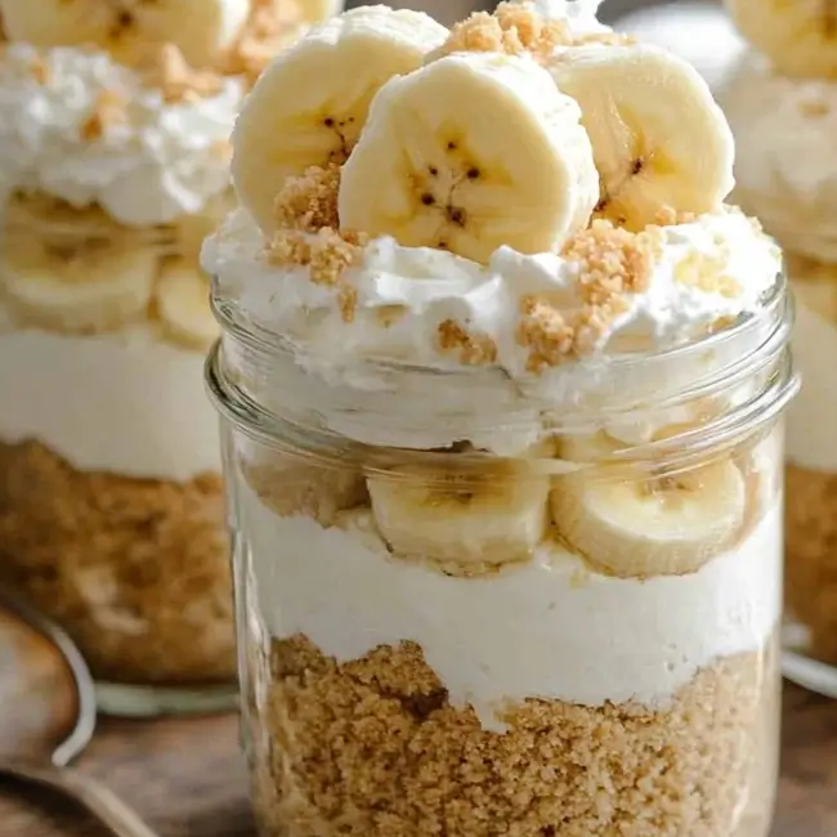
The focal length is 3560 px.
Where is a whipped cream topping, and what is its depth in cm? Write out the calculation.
Position in the image: (495, 317)
Edges: (224, 296), (765, 332)
Size in the image = √((765 - 224)² + (332 - 296)²) = 542 px
Actual size ≈ 7.0 cm
Distance from the camera = focal length × actual size / size in the image = 3560 × 7.0 / 542 = 46.0 cm
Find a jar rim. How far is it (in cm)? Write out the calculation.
Position in the image: (527, 415)
Edges: (215, 404), (797, 384)
Size in the image = √((797 - 215)² + (404 - 384)²) = 582 px
Actual size ≈ 7.8 cm
Distance from the camera = focal length × actual size / size in the image = 3560 × 7.8 / 582 = 47.7 cm
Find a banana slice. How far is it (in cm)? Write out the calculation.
Position in the image: (471, 160)
Edges: (344, 170), (590, 152)
Size in the image = √((590 - 344)² + (170 - 152)²) = 247 px
Actual size ≈ 3.2 cm
Distance from the camera = focal length × actual size / size in the image = 3560 × 3.2 / 247 = 46.1 cm
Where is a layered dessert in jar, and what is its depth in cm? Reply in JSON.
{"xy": [504, 486], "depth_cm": 47.0}
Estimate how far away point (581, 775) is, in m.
0.485
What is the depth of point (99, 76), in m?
0.551
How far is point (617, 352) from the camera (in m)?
0.464
